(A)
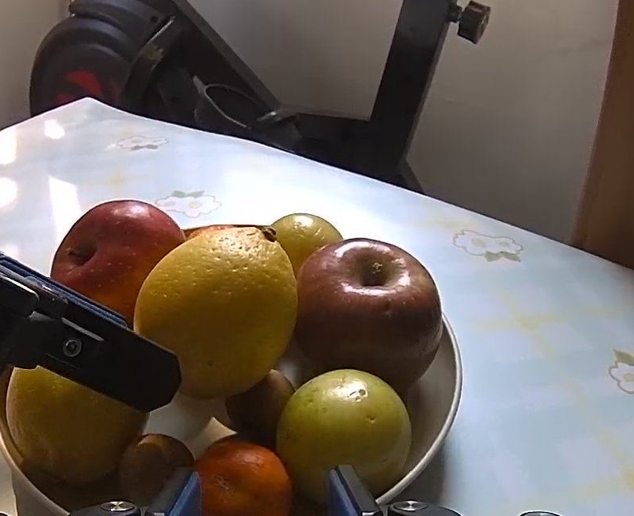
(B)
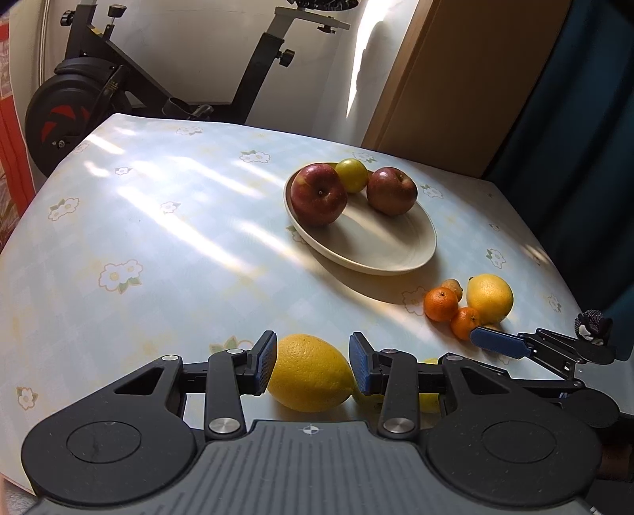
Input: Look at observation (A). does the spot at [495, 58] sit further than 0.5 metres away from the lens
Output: Yes
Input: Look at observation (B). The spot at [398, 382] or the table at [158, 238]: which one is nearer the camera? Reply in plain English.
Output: The spot at [398, 382] is closer.
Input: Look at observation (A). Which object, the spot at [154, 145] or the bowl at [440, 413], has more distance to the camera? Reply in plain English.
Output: The spot at [154, 145] is more distant.
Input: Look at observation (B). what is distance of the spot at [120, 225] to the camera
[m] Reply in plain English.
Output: About 0.264 metres from the camera.
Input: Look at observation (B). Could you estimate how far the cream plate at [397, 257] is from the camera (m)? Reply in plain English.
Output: It's about 0.334 metres away.
